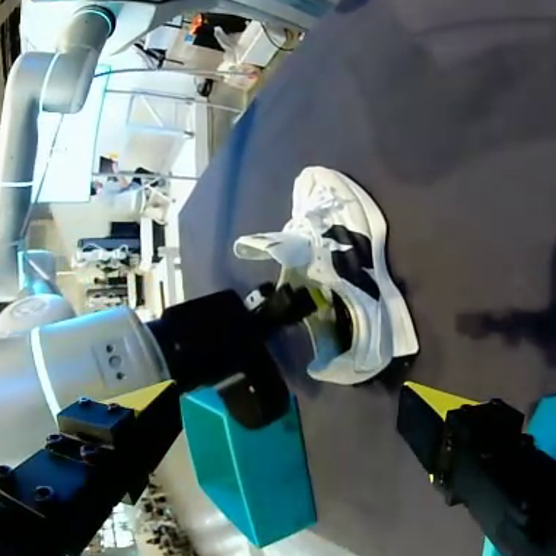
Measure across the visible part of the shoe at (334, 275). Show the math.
Actual size: about 21.1 cm
Edge pixels: (292, 206), (389, 364)
Size in pixels = sqrt((389 - 292)^2 + (364 - 206)^2) = 185 px
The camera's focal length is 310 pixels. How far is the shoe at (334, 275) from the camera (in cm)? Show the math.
Depth = focal length * actual size / size in pixels = 310 * 21.1 / 185 = 35.4 cm
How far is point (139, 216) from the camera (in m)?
4.081
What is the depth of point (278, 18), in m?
0.703
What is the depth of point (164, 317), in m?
0.212
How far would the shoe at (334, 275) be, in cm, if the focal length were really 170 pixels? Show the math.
Depth = focal length * actual size / size in pixels = 170 * 21.1 / 185 = 19.4 cm
